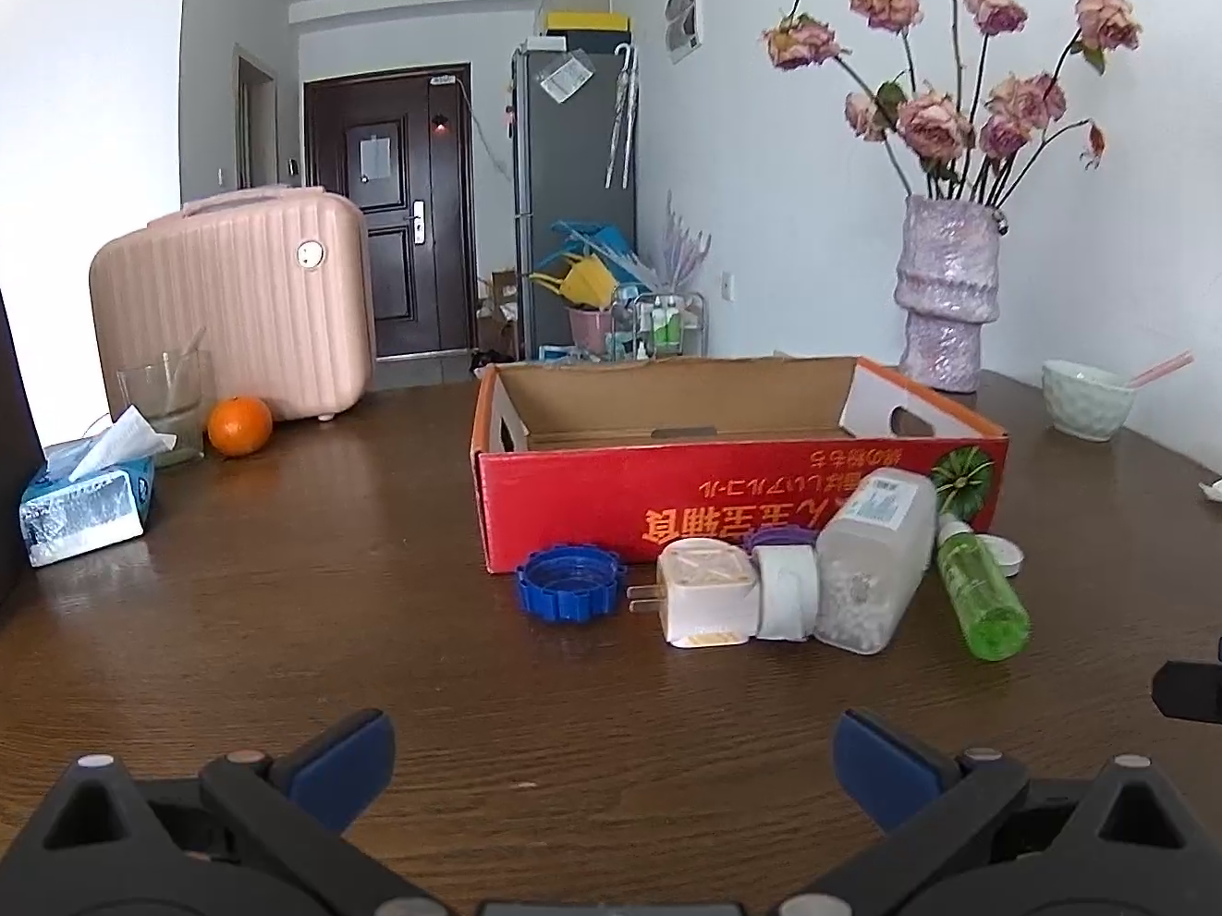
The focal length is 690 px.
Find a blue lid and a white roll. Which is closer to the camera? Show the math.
Blue lid: at (570, 581), depth ≈ 34.4 cm
White roll: at (785, 591), depth ≈ 29.6 cm
Depths: 29.6 < 34.4
Closer: white roll
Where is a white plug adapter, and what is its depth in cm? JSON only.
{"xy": [706, 593], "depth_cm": 30.4}
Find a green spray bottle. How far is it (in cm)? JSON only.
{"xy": [982, 589], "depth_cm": 30.8}
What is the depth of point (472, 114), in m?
4.042
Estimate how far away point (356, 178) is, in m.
4.082
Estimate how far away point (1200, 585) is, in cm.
34.4
